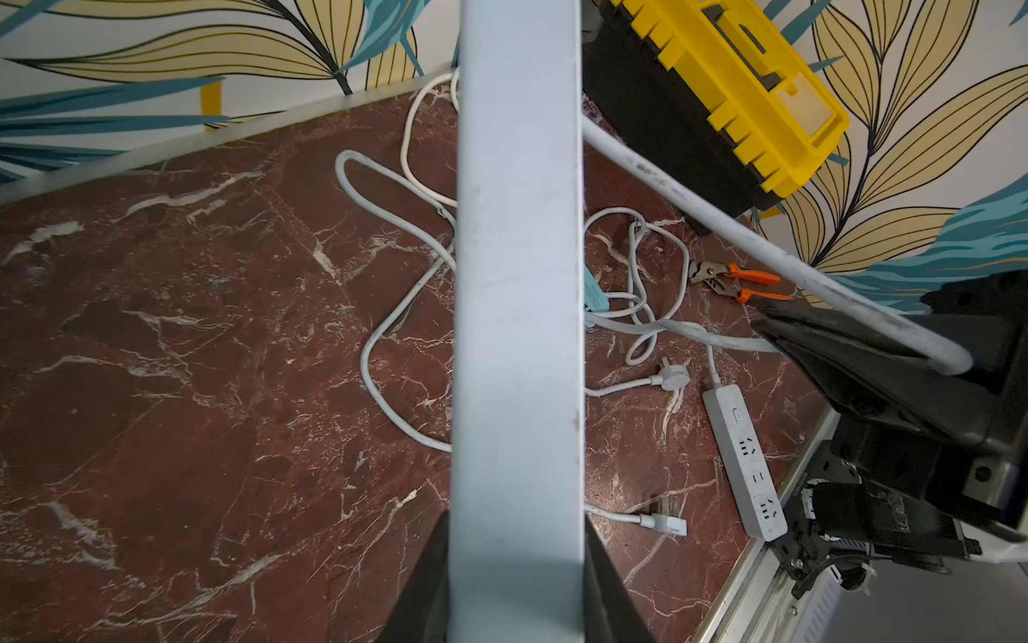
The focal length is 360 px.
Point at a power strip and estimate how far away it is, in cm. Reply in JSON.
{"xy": [755, 492], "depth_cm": 44.6}
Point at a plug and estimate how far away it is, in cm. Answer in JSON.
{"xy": [672, 376], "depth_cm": 45.3}
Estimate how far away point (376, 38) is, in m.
0.445
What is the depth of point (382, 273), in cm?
40.2
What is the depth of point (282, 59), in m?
0.396
